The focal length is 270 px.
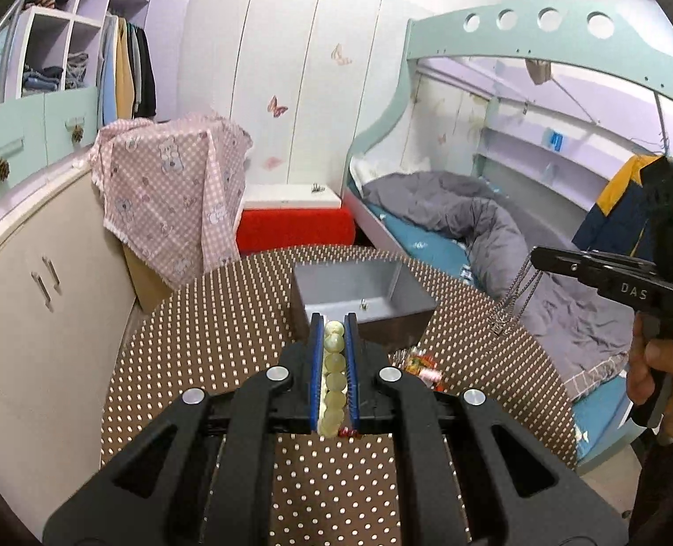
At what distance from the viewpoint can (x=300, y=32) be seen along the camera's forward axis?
109.7 cm

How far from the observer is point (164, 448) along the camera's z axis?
1.96 inches

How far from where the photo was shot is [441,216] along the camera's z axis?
123.1cm

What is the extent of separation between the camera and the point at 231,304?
329 millimetres

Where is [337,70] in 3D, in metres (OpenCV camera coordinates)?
(0.010, -1.209, 1.305)

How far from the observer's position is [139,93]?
0.812m

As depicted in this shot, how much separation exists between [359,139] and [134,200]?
1360mm

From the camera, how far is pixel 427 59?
132.2 centimetres

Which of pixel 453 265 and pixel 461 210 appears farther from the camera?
pixel 461 210

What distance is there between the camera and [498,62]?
143.2cm

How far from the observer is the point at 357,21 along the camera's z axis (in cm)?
112.0

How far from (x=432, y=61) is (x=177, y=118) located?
1.656 metres

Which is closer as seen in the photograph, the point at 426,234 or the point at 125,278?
the point at 125,278

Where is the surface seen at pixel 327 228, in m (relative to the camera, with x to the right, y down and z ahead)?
(-0.052, -0.255, 1.555)

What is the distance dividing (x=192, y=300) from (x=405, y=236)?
3.395ft

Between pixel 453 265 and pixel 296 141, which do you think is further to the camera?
pixel 296 141

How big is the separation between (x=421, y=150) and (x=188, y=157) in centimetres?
158.9

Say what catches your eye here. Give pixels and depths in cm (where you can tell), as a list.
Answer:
- red-corded jewelry (423,364): 28.5 cm
- silver chain (516,297)
- desk (226,317): 31.0 cm
